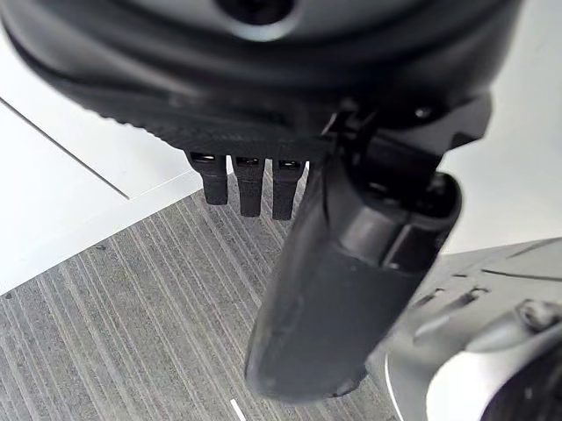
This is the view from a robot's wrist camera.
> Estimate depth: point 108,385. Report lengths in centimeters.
54.7 centimeters
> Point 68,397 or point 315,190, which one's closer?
point 315,190
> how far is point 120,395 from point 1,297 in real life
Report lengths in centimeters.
34.9 centimeters
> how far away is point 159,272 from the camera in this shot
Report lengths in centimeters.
61.2 centimeters
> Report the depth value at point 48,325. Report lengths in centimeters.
56.9 centimeters
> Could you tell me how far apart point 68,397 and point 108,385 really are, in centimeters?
8.0 centimeters
